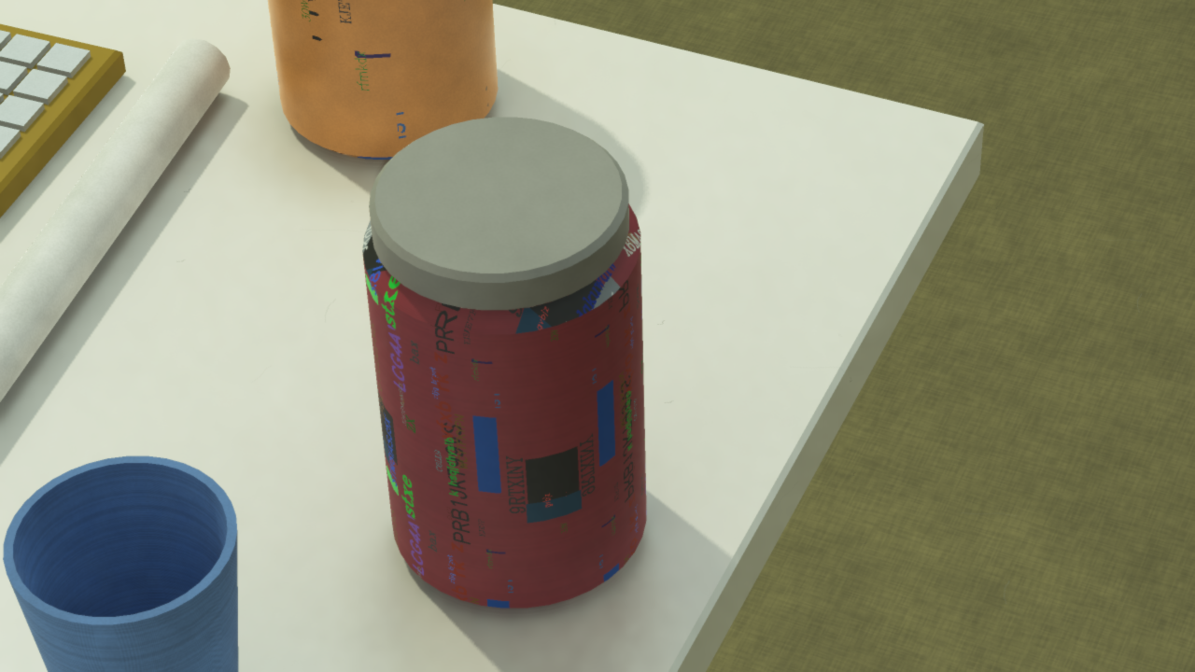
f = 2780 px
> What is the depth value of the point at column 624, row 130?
1133 mm
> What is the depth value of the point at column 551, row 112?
1143 mm
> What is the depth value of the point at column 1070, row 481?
1907 mm
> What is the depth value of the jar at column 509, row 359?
856 mm
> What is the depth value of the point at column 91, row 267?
1061 mm
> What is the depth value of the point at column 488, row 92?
1129 mm
